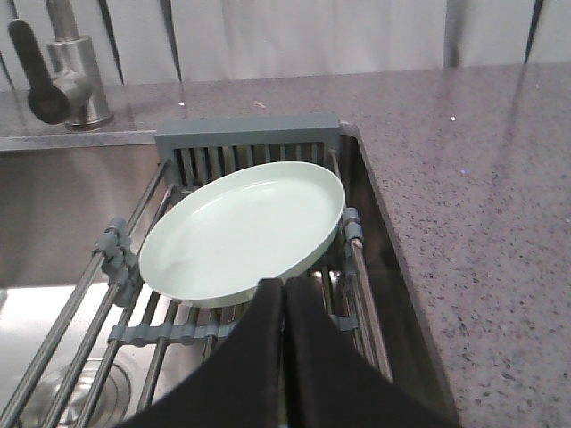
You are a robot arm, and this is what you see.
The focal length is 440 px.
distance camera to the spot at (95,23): 59 centimetres
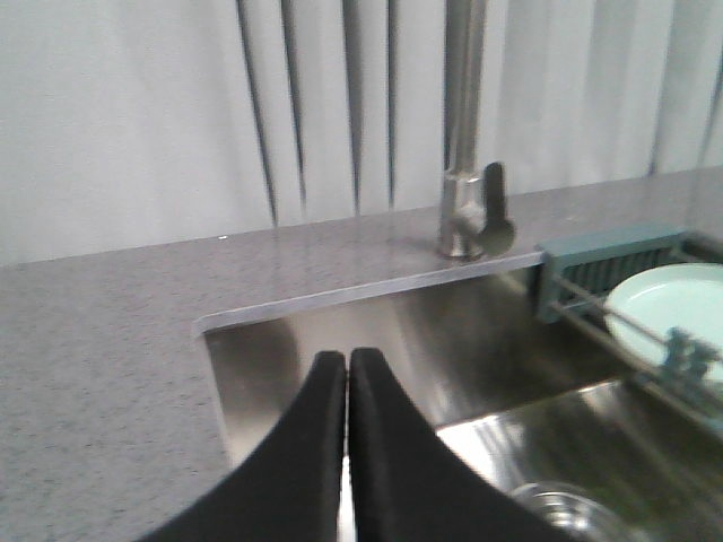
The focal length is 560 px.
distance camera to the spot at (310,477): 7 centimetres
